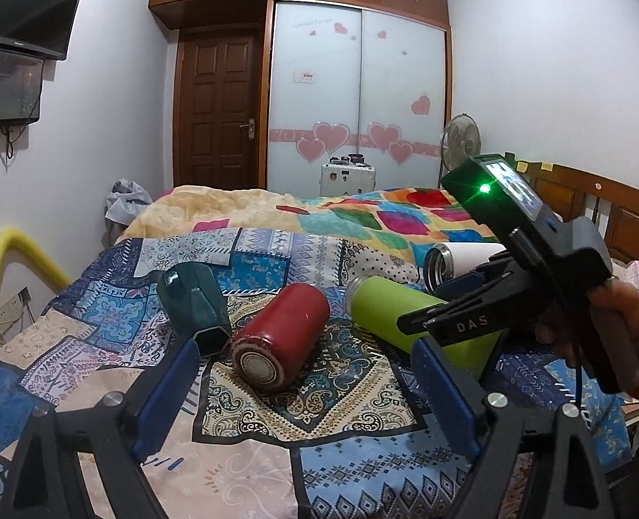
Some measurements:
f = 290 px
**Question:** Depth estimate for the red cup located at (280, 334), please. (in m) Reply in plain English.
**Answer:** The camera sees the red cup located at (280, 334) at a depth of 0.219 m.

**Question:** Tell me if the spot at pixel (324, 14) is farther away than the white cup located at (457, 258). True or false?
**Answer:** True.

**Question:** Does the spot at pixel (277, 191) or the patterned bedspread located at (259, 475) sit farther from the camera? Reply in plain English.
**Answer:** Of the spot at pixel (277, 191) and the patterned bedspread located at (259, 475), the more distant from the viewpoint is the spot at pixel (277, 191).

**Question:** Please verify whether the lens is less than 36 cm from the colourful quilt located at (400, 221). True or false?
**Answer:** False.

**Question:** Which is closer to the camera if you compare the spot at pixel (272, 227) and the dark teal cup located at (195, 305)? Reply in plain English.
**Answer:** In the comparison between the spot at pixel (272, 227) and the dark teal cup located at (195, 305), the closer to the camera is the dark teal cup located at (195, 305).

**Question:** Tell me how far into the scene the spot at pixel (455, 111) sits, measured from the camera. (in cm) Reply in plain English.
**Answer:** Relative to the camera, the spot at pixel (455, 111) sits at a depth of 200.5 cm.

